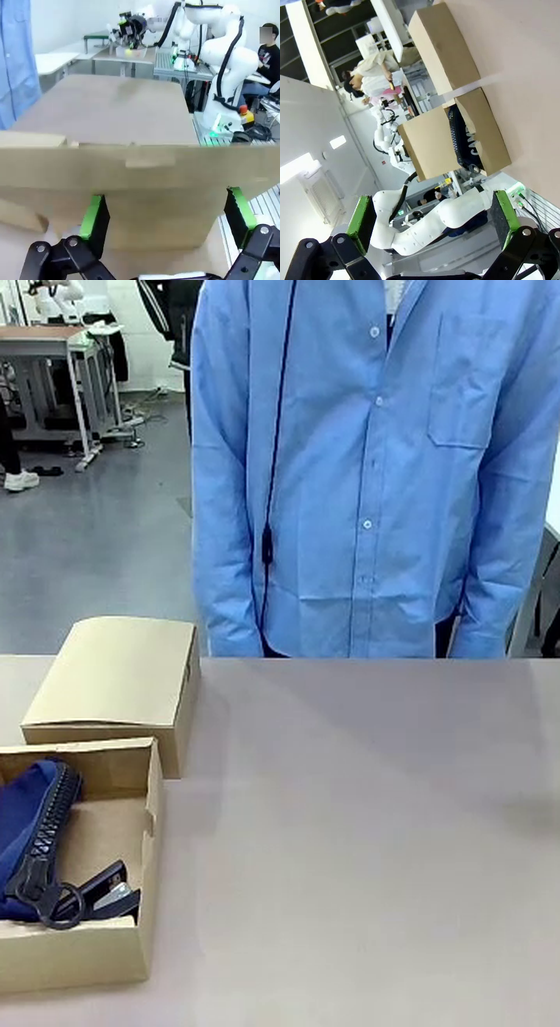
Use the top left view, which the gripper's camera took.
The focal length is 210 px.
1. Point 74,38 is how far from the camera?
315.7 cm
2. Tell me which of point 129,85 and point 74,122 sits nearer to the lens.
point 74,122
3. Please compare point 143,126 and point 69,254 and say which is nearer to the camera.
point 69,254
